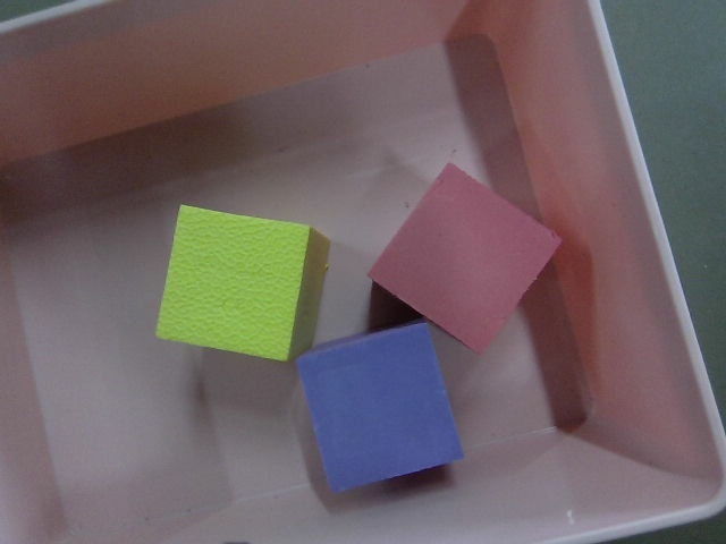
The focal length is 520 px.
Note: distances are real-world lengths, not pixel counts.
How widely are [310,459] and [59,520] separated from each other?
0.151m

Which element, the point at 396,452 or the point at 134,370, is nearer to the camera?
the point at 396,452

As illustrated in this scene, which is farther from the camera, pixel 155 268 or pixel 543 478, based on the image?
pixel 155 268

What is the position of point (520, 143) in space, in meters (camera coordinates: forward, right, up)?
(0.295, 0.088, 0.072)

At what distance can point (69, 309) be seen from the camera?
308 mm

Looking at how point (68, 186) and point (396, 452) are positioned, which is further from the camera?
point (68, 186)

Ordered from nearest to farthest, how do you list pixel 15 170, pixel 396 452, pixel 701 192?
pixel 396 452 → pixel 701 192 → pixel 15 170

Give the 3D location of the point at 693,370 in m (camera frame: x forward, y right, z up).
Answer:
(0.188, 0.118, -0.036)

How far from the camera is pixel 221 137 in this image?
30.6cm

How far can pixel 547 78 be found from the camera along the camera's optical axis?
0.805 ft

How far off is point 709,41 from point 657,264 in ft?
0.614

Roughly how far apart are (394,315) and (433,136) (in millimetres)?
105

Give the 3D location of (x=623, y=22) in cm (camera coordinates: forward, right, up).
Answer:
(30.1, 14.9, 14.3)

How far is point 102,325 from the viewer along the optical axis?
30.6 centimetres

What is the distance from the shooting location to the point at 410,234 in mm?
239

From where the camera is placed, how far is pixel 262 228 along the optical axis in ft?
0.793

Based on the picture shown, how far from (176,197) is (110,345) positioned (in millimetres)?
94

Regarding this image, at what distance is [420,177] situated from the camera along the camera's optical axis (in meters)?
0.299

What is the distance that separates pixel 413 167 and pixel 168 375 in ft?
0.607

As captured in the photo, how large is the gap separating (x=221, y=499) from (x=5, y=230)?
0.671 ft

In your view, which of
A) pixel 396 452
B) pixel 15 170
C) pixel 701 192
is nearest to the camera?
pixel 396 452

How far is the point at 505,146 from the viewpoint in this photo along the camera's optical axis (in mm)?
296

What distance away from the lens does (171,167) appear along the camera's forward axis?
30.8cm
